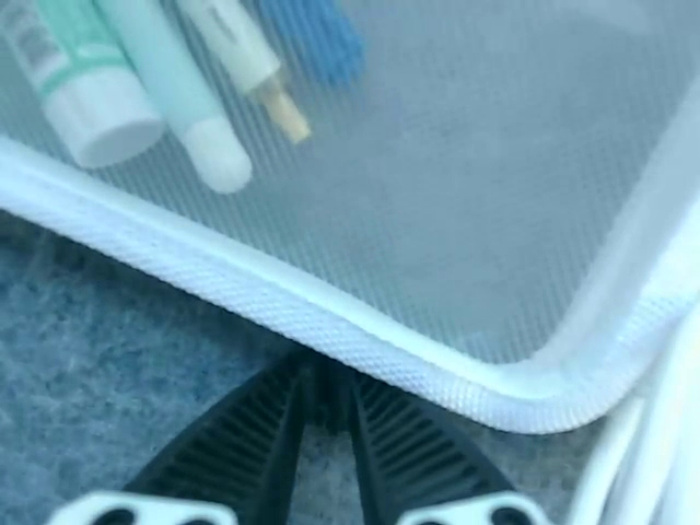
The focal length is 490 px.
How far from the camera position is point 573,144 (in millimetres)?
109

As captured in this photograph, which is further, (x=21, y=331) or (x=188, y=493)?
(x=21, y=331)

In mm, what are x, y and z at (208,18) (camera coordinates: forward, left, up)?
(102, 32, 50)

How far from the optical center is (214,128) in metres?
0.11

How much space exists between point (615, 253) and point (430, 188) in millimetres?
44

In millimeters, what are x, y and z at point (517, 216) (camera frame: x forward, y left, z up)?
(111, -35, 11)

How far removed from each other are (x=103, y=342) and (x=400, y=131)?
8.7cm

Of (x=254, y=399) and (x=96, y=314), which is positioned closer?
(x=254, y=399)

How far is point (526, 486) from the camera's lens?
12.0cm

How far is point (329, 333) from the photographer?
0.339 feet

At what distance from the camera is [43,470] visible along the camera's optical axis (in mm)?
124

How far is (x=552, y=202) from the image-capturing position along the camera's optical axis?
0.11m

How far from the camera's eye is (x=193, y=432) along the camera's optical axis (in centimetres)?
8.7

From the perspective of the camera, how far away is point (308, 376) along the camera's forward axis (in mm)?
105

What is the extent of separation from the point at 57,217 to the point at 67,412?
0.05 m

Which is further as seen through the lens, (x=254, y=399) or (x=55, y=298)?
(x=55, y=298)

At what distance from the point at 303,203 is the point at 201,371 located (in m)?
0.05

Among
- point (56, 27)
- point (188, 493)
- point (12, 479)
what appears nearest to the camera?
point (188, 493)

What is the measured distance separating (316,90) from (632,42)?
0.224 ft

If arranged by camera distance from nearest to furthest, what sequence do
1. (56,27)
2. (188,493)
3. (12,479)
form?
(188,493) → (56,27) → (12,479)

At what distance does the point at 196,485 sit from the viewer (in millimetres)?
78

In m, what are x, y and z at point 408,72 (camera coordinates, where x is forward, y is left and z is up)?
(0.107, -0.010, 0.041)

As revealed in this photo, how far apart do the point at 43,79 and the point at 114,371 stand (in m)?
0.07
